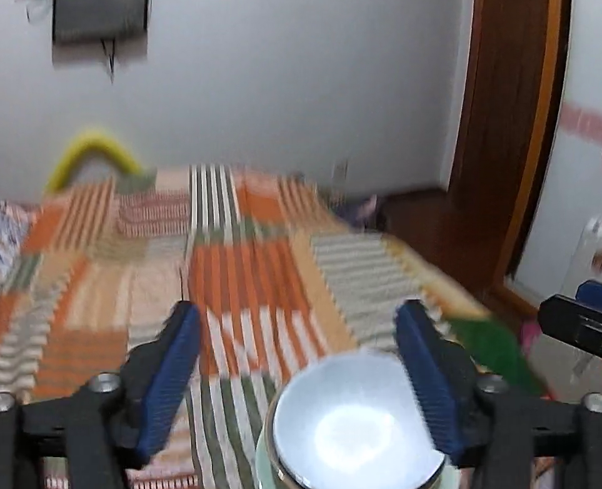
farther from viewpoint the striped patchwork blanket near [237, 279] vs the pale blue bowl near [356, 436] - The striped patchwork blanket.
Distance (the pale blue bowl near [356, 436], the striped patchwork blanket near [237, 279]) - 29.9 cm.
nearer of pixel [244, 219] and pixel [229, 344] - Pixel [229, 344].
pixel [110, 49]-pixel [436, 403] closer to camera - Pixel [436, 403].
